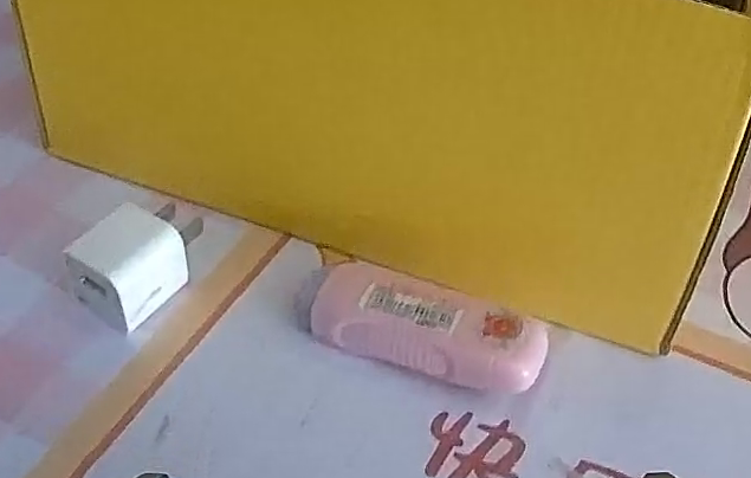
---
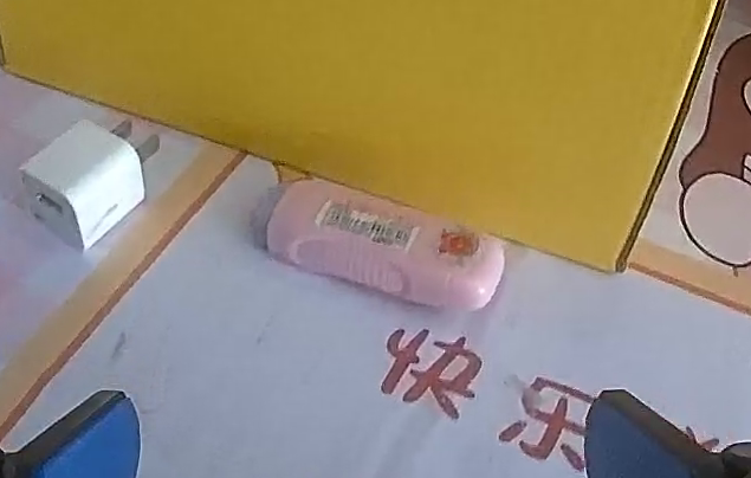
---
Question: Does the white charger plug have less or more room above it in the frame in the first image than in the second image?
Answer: more

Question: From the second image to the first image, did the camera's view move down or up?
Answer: up

